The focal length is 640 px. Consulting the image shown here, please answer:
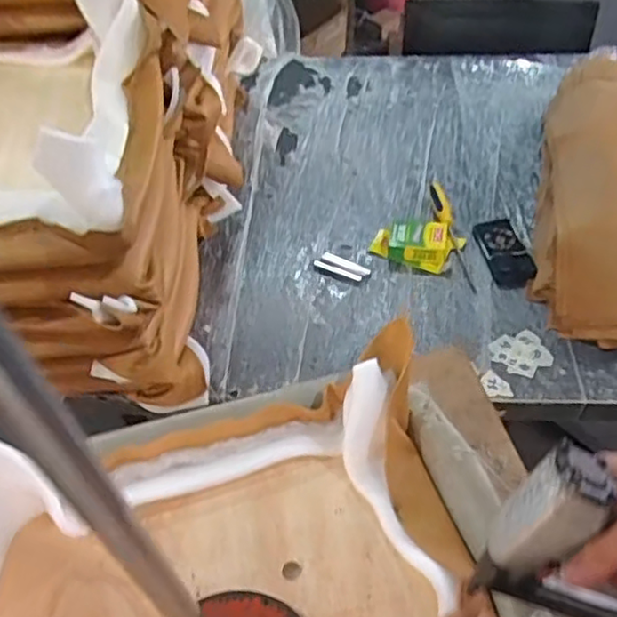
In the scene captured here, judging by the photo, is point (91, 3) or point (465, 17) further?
point (465, 17)

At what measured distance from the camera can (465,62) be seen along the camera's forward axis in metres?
1.75

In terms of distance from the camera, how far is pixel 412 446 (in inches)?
24.15

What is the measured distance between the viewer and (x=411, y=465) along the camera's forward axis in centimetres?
60.7

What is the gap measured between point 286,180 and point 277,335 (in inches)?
17.13

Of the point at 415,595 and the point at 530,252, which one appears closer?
the point at 415,595

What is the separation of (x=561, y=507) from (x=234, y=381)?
815 mm

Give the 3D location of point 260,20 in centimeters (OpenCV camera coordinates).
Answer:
(-13.9, -86.5, 236.8)

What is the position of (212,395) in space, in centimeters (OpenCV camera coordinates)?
(-16.5, 15.8, 111.3)

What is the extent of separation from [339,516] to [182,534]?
0.15 m

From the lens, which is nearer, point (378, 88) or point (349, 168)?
point (349, 168)

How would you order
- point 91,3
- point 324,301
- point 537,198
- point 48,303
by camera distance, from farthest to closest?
point 537,198 → point 324,301 → point 91,3 → point 48,303

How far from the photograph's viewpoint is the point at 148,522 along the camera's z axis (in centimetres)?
59.5

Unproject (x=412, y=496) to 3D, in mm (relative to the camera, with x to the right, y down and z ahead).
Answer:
(100, 182, 586)

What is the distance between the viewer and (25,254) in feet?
3.09

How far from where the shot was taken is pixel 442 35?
6.148ft

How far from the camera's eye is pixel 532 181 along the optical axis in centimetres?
144.3

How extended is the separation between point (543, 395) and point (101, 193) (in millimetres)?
738

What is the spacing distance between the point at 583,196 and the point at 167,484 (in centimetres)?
87.0

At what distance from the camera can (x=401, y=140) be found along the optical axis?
1.59m

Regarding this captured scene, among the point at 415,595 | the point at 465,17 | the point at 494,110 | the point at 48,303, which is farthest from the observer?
the point at 465,17

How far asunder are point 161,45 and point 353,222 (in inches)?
18.34

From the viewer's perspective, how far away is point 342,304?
4.128 feet
